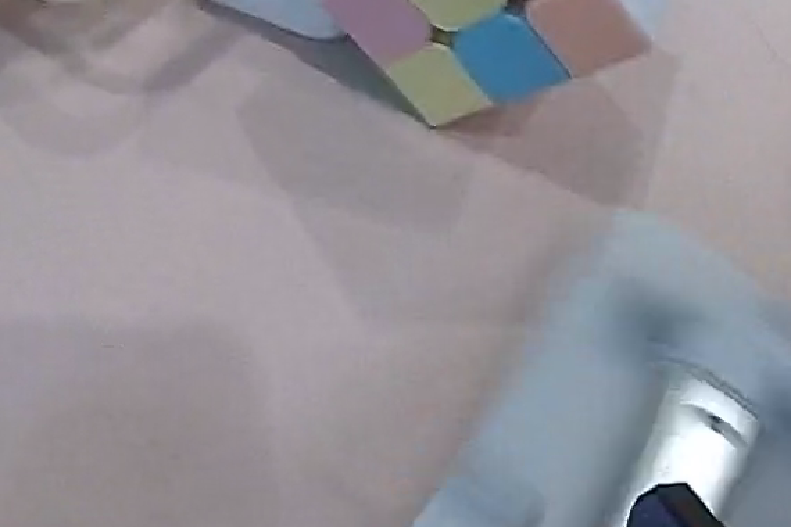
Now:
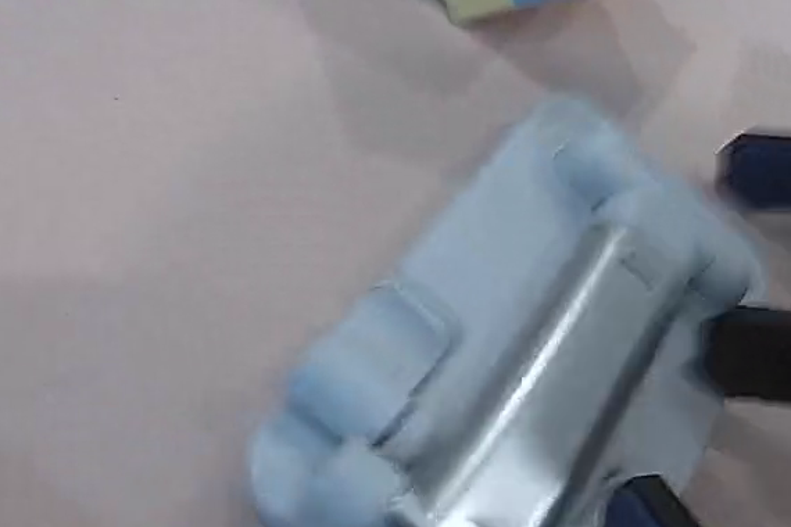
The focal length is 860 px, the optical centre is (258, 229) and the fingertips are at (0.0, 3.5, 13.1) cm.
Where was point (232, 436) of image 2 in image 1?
out of view
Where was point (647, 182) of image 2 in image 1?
[704, 305]
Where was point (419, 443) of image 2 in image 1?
out of view
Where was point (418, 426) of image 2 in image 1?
out of view
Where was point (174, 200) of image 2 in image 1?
[200, 452]
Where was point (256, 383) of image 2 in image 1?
out of view
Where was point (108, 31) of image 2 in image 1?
[70, 265]
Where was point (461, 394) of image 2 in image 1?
out of view
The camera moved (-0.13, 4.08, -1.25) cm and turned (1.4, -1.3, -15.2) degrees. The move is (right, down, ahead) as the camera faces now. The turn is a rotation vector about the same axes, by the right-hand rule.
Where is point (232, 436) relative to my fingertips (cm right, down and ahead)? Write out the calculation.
In image 1: out of view, so can't triangulate
Depth ≈ 13.1 cm
Right of the camera = (x − centre x) × depth / focal length = (232 − 258) × 13.1 / 860 = -0.4 cm
Down from the camera = (y − centre y) × depth / focal length = (436 − 229) × 13.1 / 860 = 3.2 cm
Offset = (right, down, depth) − fingertips = (-0.4, 3.2, 13.1) − (0.0, 3.5, 13.1) = (-0.4, -0.3, 0.0) cm
Between the fingers? yes
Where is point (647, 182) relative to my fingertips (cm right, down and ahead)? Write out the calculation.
In image 1: (704, 305)
Lens distortion: too large to triangulate
Depth ≈ 13.9 cm
Right of the camera ≈ 6.8 cm
Down from the camera ≈ -0.8 cm
Offset = (right, down, depth) − fingertips = (6.8, -0.8, 13.9) − (0.0, 3.5, 13.1) = (6.8, -4.3, 0.8) cm
Between the fingers? no
